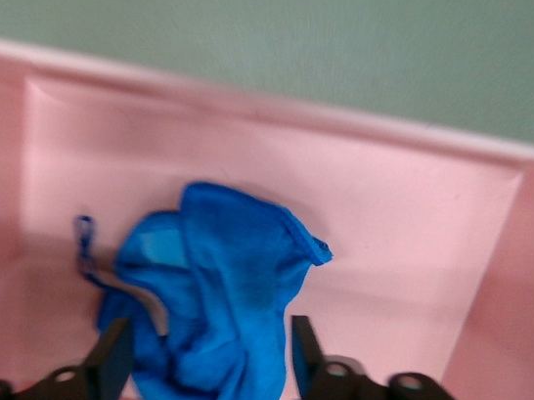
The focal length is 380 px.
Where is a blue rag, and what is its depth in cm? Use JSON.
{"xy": [226, 261], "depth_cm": 20.6}
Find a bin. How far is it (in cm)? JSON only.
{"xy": [41, 136], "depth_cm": 22.6}
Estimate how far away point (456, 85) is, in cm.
21.5
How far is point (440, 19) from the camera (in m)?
0.21
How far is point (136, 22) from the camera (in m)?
0.21
